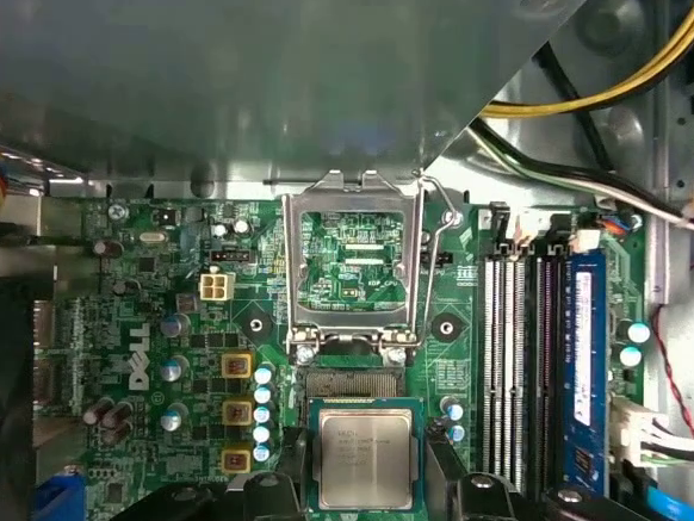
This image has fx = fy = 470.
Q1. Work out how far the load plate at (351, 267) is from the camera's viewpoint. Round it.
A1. About 19 cm.

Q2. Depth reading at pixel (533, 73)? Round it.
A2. About 20 cm.

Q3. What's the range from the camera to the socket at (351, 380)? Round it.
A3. About 18 cm.

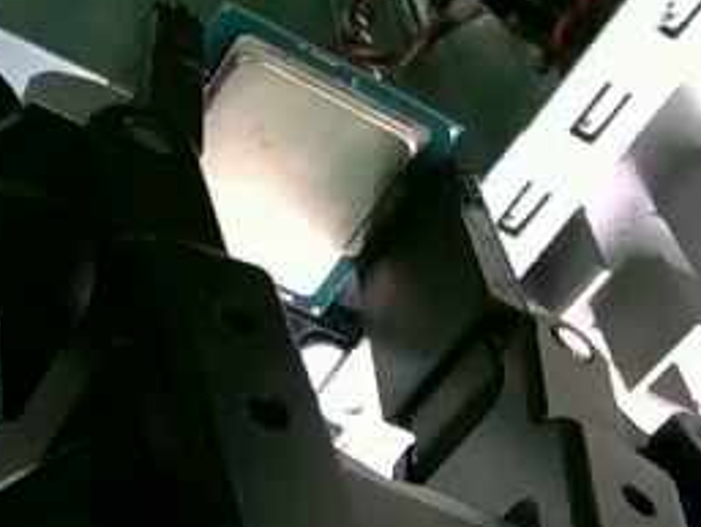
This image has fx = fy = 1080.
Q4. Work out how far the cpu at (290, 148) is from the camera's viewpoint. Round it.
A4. About 15 cm.

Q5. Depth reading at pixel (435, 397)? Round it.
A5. About 13 cm.

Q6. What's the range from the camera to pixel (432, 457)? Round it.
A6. About 13 cm.

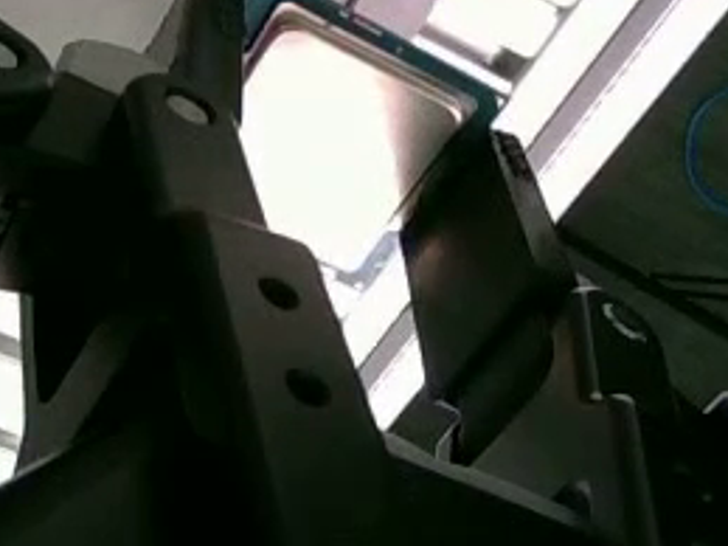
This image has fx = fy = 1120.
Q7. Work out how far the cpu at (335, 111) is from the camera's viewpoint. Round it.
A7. About 15 cm.

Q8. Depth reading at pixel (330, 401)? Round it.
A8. About 8 cm.

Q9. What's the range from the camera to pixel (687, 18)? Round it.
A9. About 30 cm.

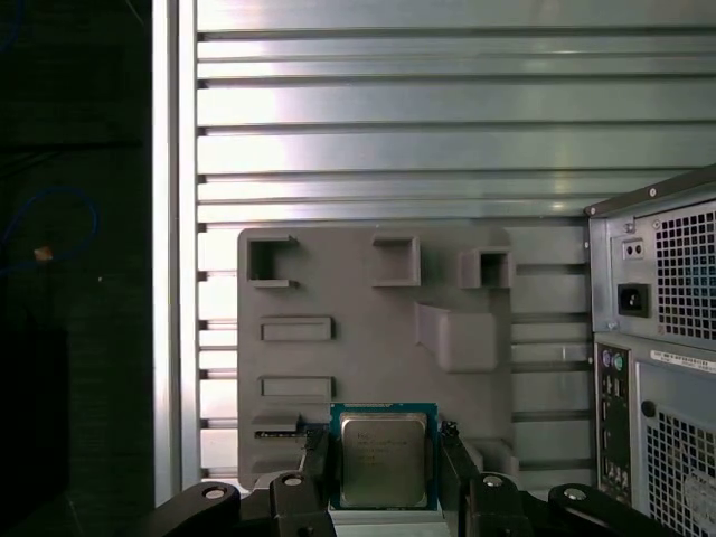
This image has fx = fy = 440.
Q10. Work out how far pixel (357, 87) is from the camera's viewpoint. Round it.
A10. About 37 cm.

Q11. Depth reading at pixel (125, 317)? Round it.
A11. About 119 cm.

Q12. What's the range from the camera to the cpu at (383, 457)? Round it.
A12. About 15 cm.

